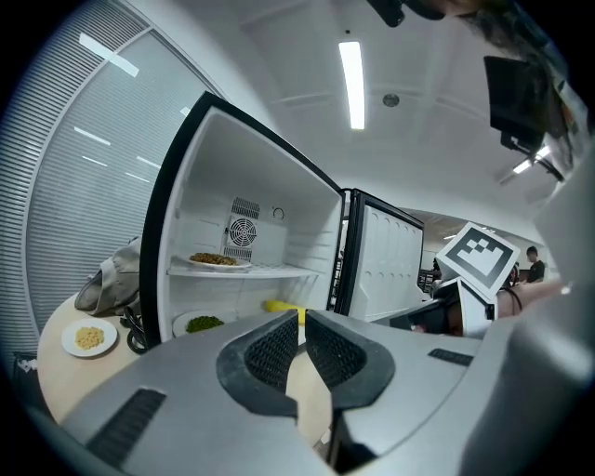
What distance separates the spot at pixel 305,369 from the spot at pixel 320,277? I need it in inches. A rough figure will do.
About 10 inches apart.
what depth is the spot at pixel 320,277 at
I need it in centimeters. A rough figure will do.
Looks like 40 centimeters.
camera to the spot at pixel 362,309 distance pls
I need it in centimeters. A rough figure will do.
About 33 centimeters.
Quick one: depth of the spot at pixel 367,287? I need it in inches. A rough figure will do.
Close to 15 inches.
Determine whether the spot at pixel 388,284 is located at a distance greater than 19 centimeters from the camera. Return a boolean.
true
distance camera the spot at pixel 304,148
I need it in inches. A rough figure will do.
The depth is 110 inches.
